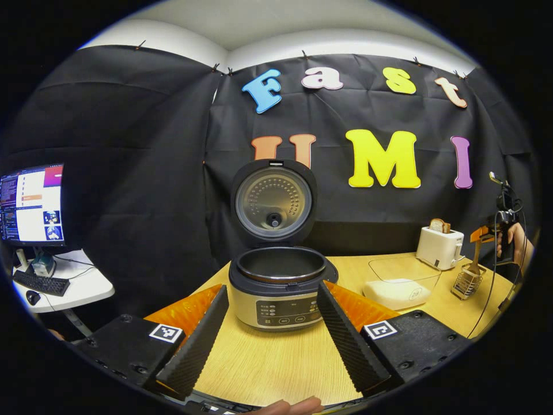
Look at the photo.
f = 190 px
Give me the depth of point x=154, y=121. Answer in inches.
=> Approximately 24.8 in
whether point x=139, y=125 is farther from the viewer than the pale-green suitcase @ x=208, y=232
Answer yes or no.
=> Not in this picture
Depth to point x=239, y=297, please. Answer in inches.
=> Approximately 10.4 in
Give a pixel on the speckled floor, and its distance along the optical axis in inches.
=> Can't see any speckled floor
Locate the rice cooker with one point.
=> x=278, y=288
